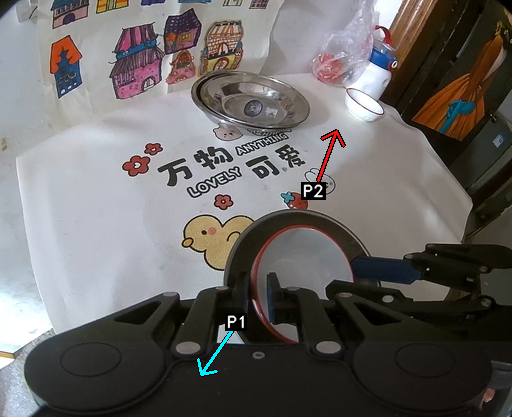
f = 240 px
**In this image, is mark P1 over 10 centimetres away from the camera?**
No.

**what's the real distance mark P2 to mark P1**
The direct distance between mark P2 and mark P1 works out to 39.4 centimetres.

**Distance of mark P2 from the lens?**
From the look of it, mark P2 is 36.5 centimetres from the camera.

